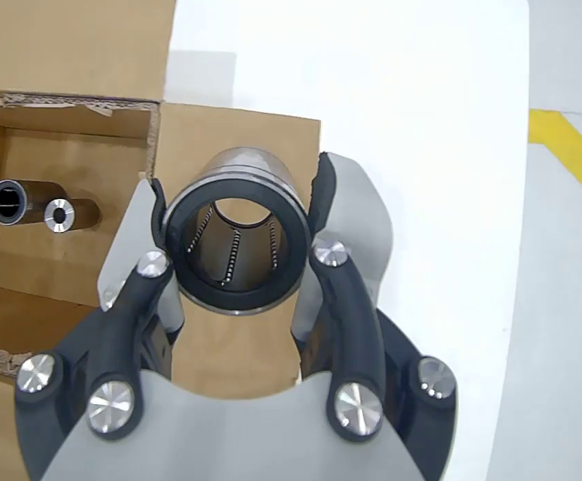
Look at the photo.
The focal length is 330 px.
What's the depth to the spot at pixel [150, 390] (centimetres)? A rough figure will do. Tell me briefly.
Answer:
Approximately 7 cm.
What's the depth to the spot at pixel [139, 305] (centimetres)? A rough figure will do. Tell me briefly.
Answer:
Approximately 8 cm.
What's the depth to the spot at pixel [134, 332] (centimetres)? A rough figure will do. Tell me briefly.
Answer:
Approximately 8 cm.
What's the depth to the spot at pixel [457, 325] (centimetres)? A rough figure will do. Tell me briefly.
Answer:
Approximately 39 cm.
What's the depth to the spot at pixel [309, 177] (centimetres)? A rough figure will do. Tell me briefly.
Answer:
Approximately 23 cm.
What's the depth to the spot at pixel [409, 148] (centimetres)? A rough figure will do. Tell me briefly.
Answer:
Approximately 37 cm.
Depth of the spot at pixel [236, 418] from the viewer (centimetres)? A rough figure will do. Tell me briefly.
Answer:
Somewhere near 6 cm.
